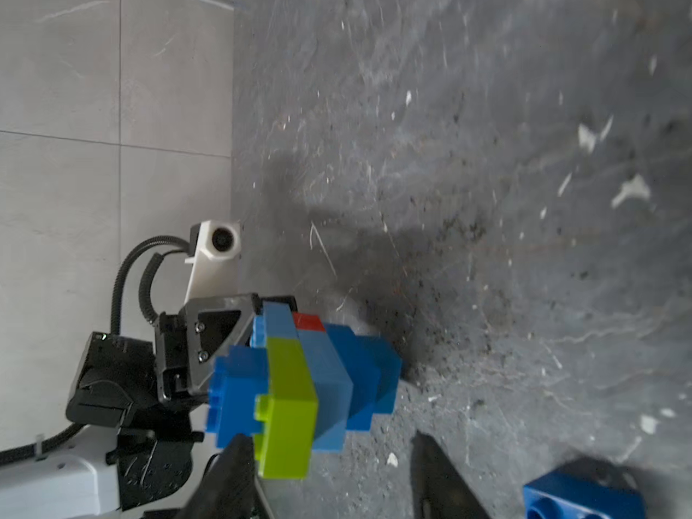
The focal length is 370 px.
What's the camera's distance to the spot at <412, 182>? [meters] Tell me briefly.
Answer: The camera is 0.214 metres from the spot at <412, 182>.
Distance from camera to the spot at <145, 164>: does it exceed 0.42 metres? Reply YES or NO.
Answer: YES.
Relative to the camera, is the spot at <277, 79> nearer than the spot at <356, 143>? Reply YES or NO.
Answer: NO.
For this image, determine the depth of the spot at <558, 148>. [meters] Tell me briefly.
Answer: About 0.142 metres.
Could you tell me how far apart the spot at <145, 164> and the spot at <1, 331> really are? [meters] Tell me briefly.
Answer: It's about 0.308 metres.
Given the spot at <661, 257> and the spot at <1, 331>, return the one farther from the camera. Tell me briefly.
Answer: The spot at <1, 331> is the more distant one.
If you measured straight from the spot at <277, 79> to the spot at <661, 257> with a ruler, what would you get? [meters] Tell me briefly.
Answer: Straight line: 0.377 metres.
